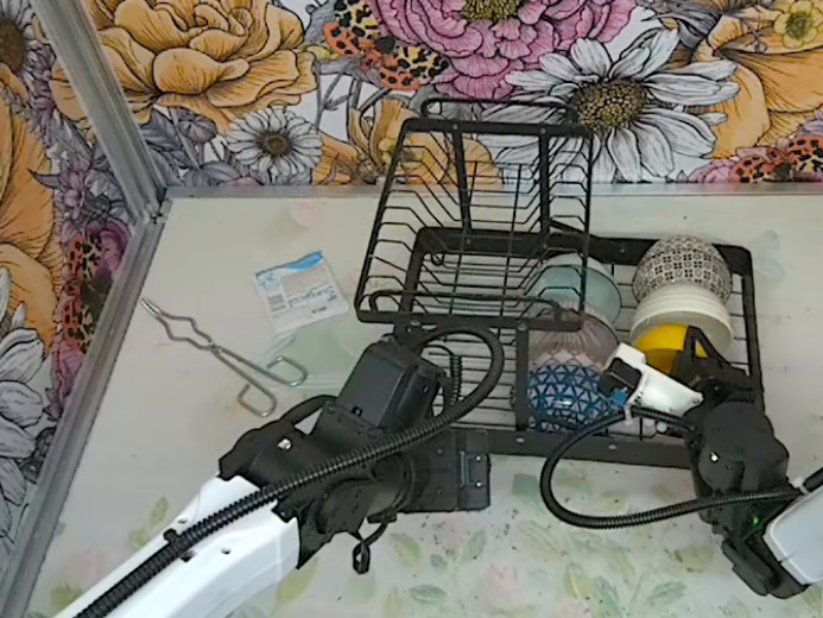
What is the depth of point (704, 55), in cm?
111.4
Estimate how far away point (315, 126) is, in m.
1.203
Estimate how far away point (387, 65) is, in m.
1.124
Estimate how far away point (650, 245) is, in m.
1.065
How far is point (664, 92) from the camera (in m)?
1.160
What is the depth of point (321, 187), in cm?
128.1
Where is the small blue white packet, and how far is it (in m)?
(297, 291), 1.120 m
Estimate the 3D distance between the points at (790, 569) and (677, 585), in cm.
19.2
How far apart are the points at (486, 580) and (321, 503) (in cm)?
38.2
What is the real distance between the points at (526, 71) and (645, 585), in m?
0.624
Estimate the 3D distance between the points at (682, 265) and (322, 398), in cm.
57.7
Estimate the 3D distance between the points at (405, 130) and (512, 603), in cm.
49.5
